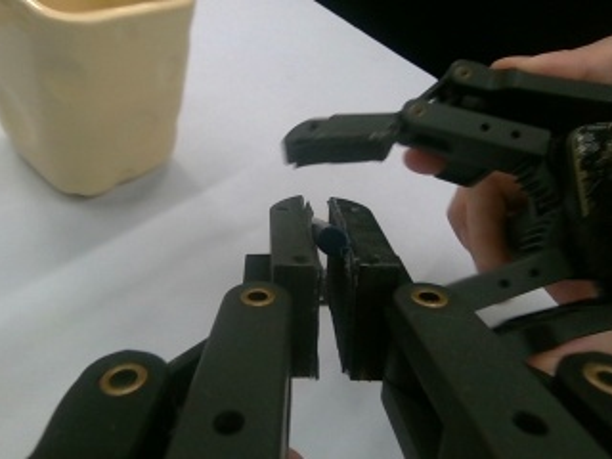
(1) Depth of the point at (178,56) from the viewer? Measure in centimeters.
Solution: 21.2 cm.
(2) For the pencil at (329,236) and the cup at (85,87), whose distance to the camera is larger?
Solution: The cup.
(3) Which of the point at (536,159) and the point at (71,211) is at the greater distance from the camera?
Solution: The point at (71,211).
